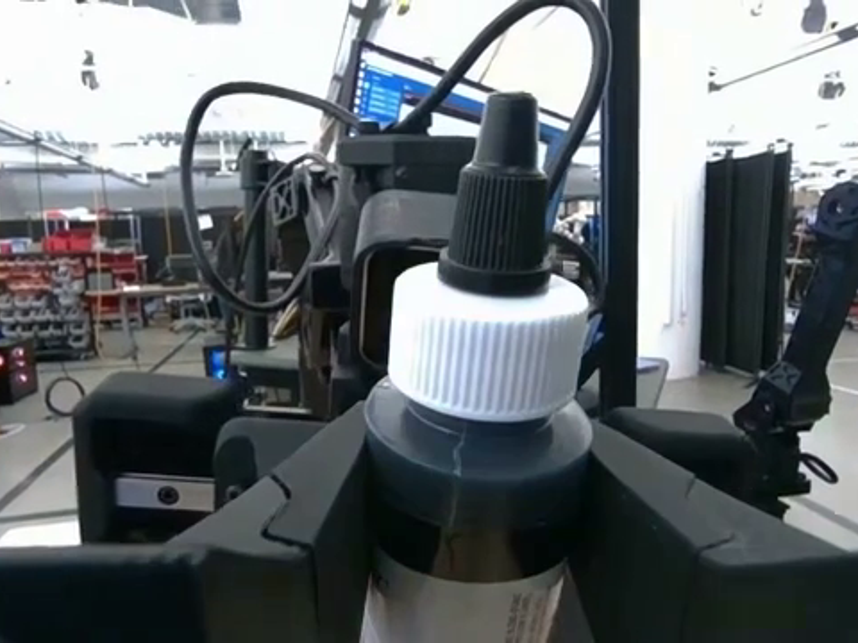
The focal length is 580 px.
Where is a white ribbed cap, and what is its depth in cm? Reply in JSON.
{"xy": [483, 349], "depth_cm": 7.8}
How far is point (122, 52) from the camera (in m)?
4.699
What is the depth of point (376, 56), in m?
1.251
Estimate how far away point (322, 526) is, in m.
0.063
